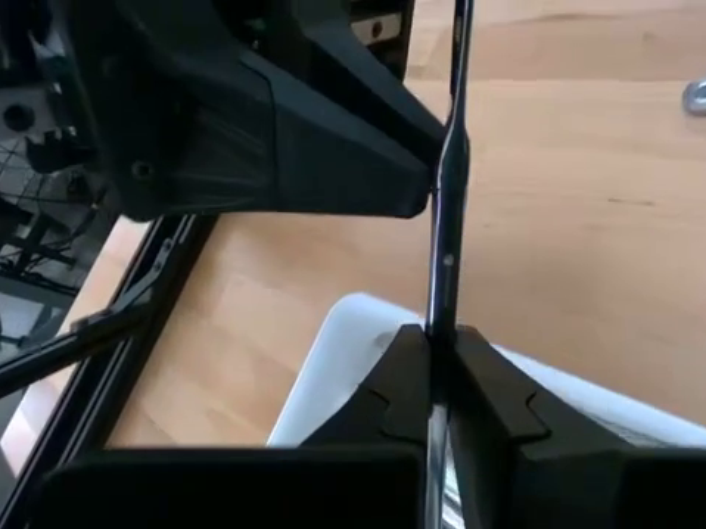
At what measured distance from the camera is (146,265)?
0.483 meters

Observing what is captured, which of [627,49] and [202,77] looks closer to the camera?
[202,77]

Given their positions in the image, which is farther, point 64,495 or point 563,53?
point 563,53

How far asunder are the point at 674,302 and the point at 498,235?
0.325 ft

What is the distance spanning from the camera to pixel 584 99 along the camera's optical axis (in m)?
0.275

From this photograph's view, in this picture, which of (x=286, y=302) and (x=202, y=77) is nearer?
(x=202, y=77)

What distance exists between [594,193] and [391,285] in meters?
0.134

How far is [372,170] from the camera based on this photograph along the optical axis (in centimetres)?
10.3

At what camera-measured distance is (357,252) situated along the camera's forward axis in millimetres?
342

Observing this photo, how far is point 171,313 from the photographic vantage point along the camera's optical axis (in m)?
0.456

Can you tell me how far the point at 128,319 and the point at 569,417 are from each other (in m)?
0.430

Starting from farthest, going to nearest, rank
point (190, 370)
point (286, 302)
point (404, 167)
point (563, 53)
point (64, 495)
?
point (190, 370) > point (286, 302) > point (563, 53) > point (404, 167) > point (64, 495)

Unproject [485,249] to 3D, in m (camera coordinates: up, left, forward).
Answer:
(0.009, -0.079, 0.281)

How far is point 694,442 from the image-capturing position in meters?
0.154

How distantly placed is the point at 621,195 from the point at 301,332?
22.4cm

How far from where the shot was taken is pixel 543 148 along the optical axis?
28.1cm

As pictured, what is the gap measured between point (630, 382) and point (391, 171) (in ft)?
0.587

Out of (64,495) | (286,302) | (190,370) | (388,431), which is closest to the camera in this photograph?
(64,495)

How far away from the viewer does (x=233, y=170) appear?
0.399ft

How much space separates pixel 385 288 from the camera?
31.6cm

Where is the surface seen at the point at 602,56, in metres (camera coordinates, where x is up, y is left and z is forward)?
(0.126, -0.151, 0.278)

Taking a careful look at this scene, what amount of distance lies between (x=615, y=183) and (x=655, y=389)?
0.109 m

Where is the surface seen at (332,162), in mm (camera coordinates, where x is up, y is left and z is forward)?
(22, 4, 106)
